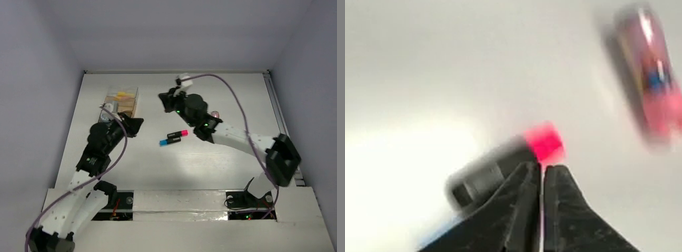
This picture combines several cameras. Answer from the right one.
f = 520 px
Camera distance of the pink tube near (x=649, y=72)?
Answer: approximately 519 mm
Tell me if the pink tube near (x=649, y=72) would slide into a 62 mm opening without touching the sides. True or false?
Answer: true
Length of the pink tube near (x=649, y=72) (longest side)?
Answer: approximately 135 mm
